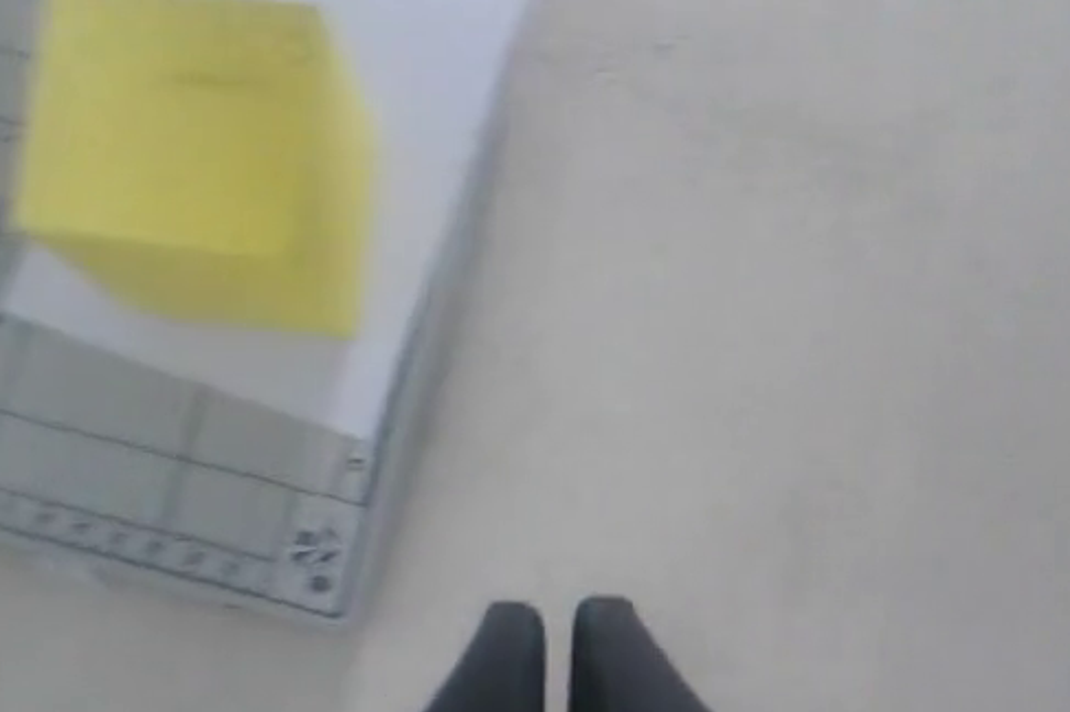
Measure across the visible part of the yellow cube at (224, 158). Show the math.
Real size ≈ 8.8 cm
Edges: (25, 138), (373, 174)
Size in the image = √((373 - 25)² + (174 - 138)²) = 350 px
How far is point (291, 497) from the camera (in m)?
0.28
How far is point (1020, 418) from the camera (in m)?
0.32
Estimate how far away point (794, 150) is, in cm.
34.7
